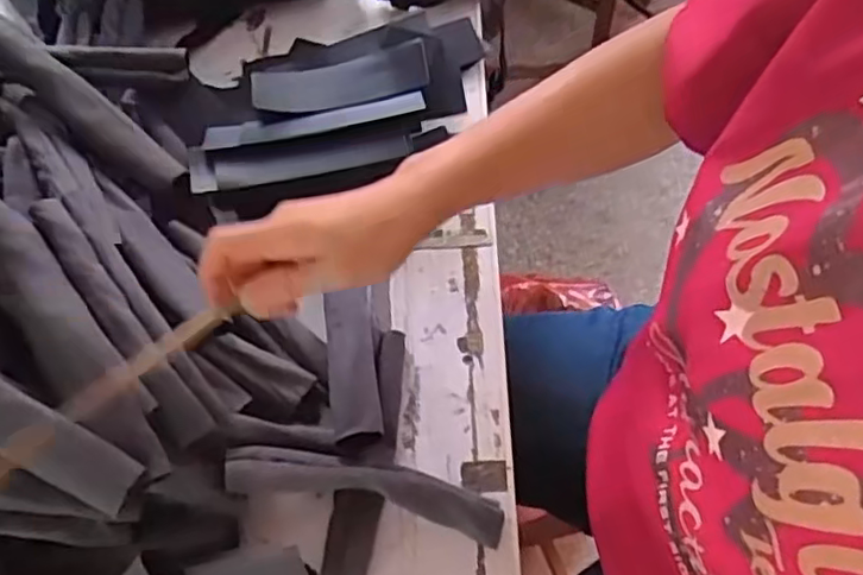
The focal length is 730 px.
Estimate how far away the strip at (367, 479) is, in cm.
47.5
